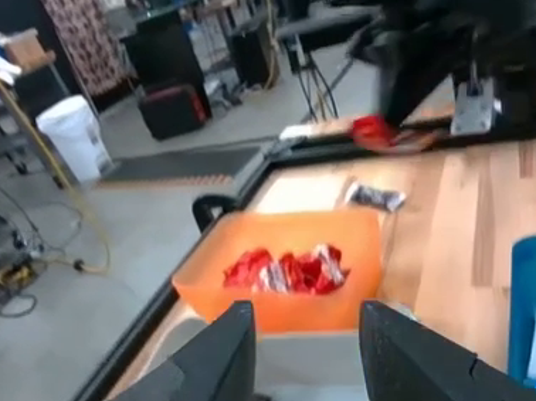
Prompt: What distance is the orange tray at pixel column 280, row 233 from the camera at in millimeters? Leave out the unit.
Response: 509

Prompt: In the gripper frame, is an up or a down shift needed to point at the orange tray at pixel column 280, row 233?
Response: down

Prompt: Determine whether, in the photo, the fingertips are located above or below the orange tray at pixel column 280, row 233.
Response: below

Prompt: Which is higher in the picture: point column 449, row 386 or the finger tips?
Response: the finger tips

